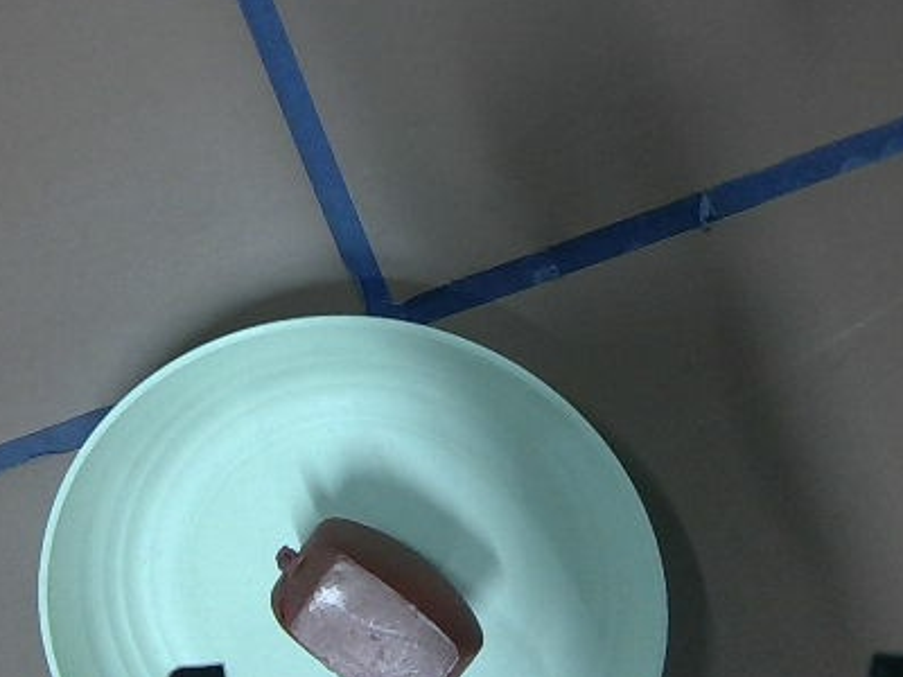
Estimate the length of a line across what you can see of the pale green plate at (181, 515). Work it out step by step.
True size ~ 19.7 cm
Edges: (39, 584), (664, 584)
Size in the image = 664 - 39 = 625 px
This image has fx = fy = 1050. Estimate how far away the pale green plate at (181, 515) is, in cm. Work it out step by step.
Distance from the camera = focal length * true size / size in the image = 1050 * 19.7 / 625 = 33.1 cm
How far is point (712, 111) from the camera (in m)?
0.319
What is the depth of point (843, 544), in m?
0.346
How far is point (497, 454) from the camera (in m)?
0.336
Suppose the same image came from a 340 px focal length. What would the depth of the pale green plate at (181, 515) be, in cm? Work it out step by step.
Distance from the camera = focal length * true size / size in the image = 340 * 19.7 / 625 = 10.7 cm
